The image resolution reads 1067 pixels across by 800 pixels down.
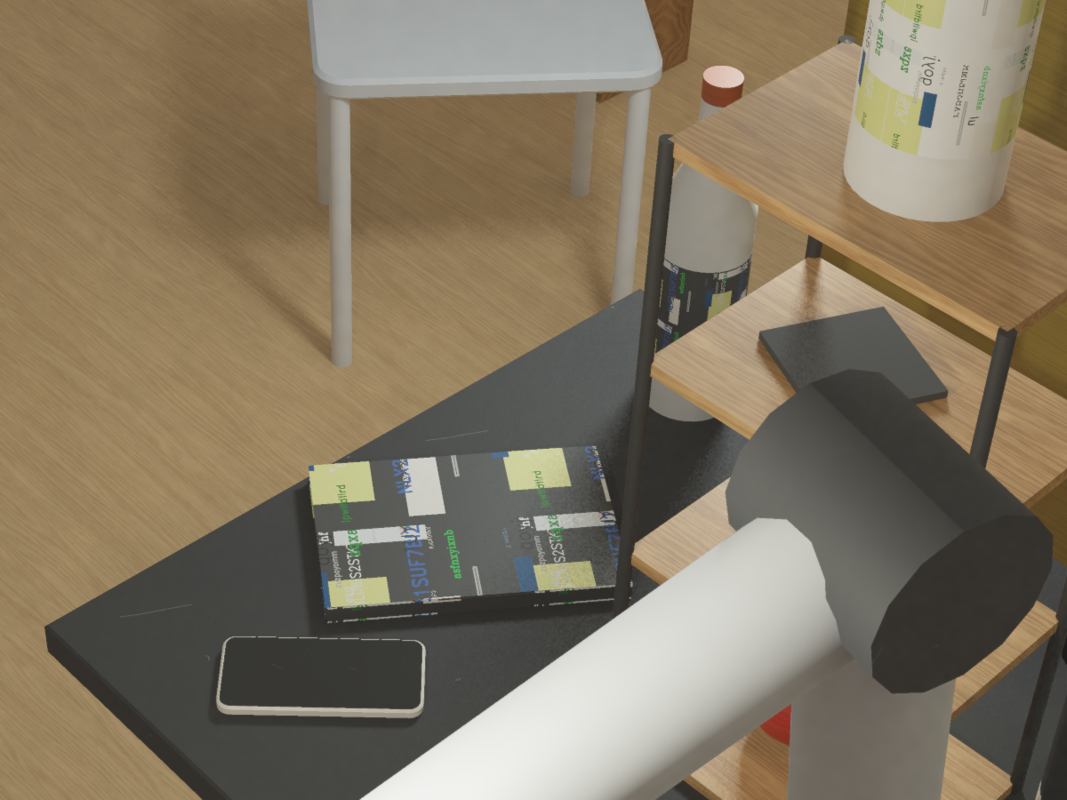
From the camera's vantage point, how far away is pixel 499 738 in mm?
965

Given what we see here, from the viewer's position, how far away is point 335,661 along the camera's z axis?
5.190 feet

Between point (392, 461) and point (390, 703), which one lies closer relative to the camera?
point (390, 703)

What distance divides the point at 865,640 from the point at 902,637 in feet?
0.058

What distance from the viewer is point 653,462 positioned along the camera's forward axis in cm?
177.0

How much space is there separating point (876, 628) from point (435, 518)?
796mm

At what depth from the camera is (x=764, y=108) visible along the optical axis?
1.275 meters

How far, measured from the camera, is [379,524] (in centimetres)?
168.1

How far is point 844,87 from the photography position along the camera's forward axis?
1.296m

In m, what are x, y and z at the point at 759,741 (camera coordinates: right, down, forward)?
(0.155, 0.234, 1.542)

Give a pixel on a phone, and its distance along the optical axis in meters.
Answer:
(321,677), 1.570 meters

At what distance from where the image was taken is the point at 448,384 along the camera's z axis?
119.86 inches

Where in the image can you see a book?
(463,533)

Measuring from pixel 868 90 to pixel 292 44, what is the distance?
2.604 metres

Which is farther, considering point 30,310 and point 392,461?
point 30,310

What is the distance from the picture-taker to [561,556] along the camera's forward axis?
1.663 metres

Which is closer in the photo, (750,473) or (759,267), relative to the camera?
(750,473)

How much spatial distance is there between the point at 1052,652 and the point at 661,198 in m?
0.415

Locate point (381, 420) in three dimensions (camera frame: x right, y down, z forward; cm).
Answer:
(-20.2, 2.7, 298.2)
